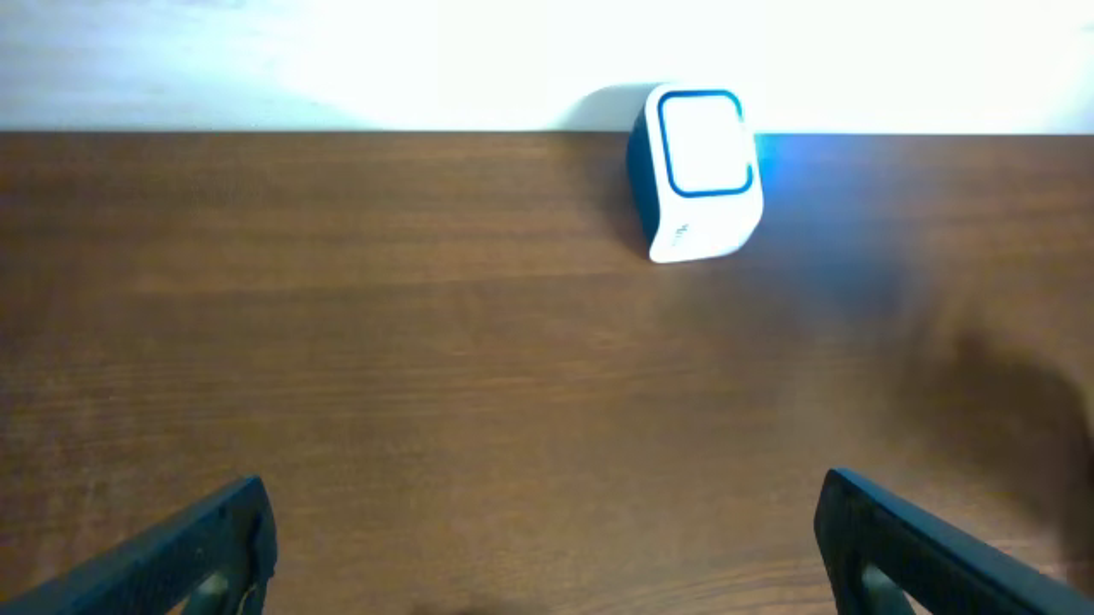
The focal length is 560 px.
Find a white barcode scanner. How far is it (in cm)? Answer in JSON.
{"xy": [693, 169], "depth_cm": 44.1}
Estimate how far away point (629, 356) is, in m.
0.444
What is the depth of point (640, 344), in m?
0.450
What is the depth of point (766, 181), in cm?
54.4
